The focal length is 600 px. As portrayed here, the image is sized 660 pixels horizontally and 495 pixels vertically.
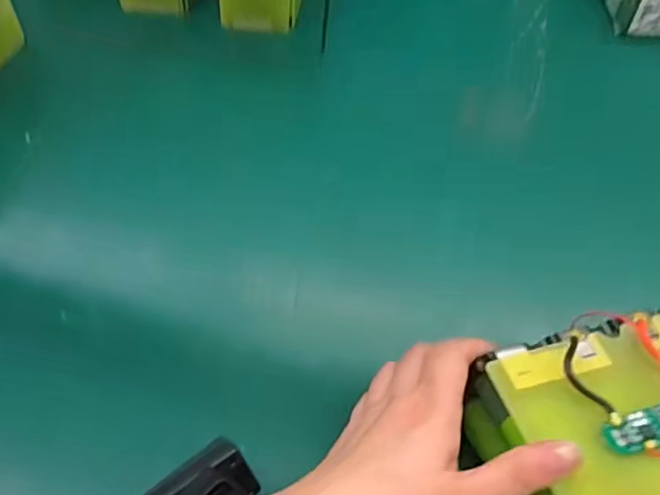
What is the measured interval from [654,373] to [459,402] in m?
0.09

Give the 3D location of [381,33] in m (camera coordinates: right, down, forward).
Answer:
(0.042, -0.199, 0.621)

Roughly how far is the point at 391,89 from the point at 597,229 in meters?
0.20

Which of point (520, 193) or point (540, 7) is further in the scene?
point (540, 7)

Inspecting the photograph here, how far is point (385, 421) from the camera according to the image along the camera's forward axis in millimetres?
301

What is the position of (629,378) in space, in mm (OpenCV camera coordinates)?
(139, 65, 310)

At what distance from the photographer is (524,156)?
1.691ft

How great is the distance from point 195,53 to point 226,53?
31mm

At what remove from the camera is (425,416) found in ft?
0.95

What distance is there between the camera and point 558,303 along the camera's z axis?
0.47 meters

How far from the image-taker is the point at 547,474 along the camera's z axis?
10.72 inches

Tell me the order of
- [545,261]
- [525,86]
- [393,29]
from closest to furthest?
[545,261] < [525,86] < [393,29]

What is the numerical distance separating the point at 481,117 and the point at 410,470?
0.34 metres

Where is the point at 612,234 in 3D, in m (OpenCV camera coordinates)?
(0.198, -0.005, 0.484)

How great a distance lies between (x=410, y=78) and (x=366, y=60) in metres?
0.05

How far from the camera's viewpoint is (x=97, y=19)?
0.64m

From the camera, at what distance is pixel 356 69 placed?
579mm

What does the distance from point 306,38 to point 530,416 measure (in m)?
0.44

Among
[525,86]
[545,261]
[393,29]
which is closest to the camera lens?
[545,261]

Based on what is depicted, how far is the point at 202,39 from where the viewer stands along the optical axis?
0.62 meters

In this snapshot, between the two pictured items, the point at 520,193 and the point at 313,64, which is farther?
the point at 313,64

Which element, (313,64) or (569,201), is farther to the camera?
(313,64)

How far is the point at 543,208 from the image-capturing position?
1.626 feet
